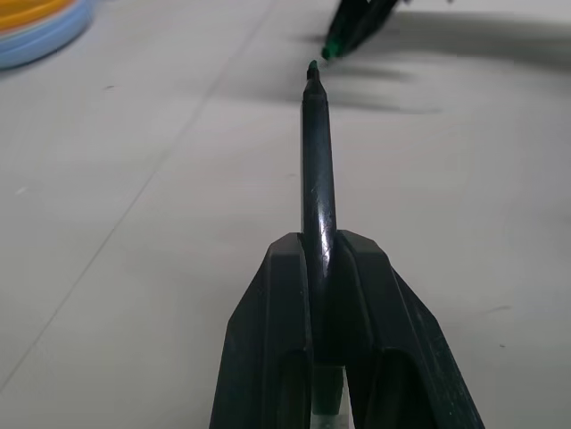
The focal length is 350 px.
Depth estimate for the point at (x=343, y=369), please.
The depth of the point at (x=343, y=369) is 0.077 m.
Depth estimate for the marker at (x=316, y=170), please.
The depth of the marker at (x=316, y=170) is 0.099 m.
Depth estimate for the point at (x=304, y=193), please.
The depth of the point at (x=304, y=193) is 0.098 m.
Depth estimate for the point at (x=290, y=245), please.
The depth of the point at (x=290, y=245) is 0.083 m.
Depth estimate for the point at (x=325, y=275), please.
The depth of the point at (x=325, y=275) is 0.084 m.
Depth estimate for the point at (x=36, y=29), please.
The depth of the point at (x=36, y=29) is 0.394 m.
